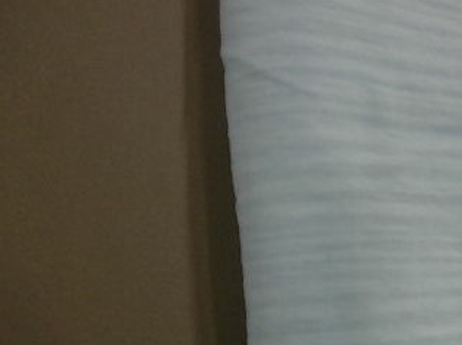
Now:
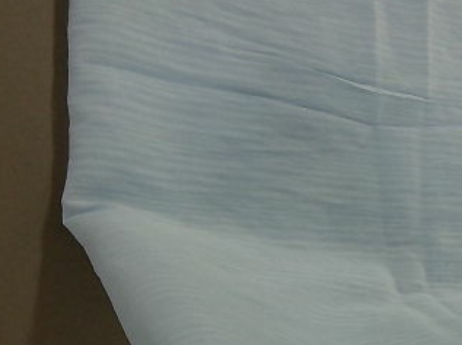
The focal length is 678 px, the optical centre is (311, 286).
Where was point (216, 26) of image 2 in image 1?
out of view
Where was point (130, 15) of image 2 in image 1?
out of view
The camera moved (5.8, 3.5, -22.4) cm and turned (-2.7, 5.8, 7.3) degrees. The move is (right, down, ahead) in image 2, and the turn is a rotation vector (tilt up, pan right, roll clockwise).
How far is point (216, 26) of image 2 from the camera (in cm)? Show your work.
Same point in image 1: out of view, so can't triangulate
Estimated depth ≈ 40.2 cm
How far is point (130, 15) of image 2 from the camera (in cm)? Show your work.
Same point in image 1: out of view, so can't triangulate
Estimated depth ≈ 38.2 cm
